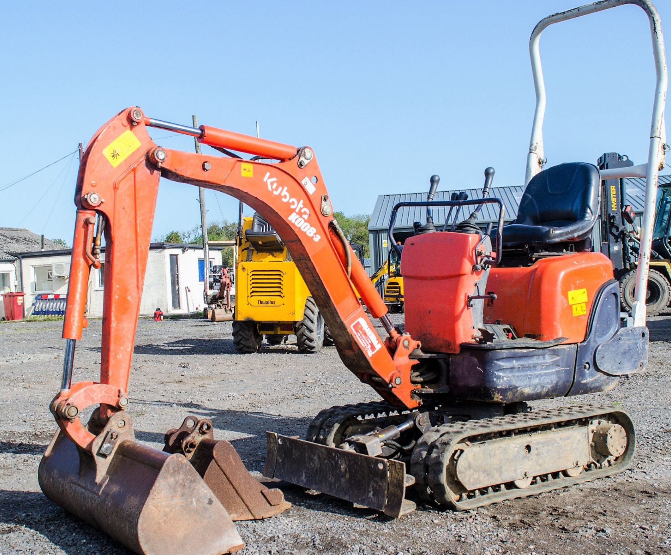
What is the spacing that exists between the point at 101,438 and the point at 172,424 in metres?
3.34

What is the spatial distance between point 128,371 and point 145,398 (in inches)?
197

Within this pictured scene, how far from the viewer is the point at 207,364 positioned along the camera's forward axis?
1233 centimetres

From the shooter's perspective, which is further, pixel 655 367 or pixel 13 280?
pixel 13 280

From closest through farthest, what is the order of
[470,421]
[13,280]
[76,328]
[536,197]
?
[76,328] → [470,421] → [536,197] → [13,280]

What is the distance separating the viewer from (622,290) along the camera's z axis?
15.6 metres

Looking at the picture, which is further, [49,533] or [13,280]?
[13,280]

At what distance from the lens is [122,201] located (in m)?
4.18

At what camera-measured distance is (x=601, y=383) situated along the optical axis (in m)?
5.53

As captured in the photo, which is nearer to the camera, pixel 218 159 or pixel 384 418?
pixel 218 159

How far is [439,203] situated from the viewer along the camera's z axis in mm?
5343

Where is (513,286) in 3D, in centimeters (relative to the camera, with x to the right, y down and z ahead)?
(131, 7, 557)

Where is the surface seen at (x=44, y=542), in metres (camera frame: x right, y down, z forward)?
(-1.57, 1.43, 4.12)

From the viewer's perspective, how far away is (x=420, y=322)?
17.3 ft

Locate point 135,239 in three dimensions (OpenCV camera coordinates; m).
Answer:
(-1.11, -0.21, 4.24)

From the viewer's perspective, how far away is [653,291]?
17.5 m

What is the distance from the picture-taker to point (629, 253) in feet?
55.0

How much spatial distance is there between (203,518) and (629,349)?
348 centimetres

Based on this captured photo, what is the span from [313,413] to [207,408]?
3.98 feet

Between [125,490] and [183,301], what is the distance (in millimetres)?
29229

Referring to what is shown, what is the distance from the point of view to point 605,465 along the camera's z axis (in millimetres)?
5363

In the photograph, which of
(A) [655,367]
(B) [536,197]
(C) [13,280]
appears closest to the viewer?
(B) [536,197]

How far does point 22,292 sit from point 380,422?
112 feet
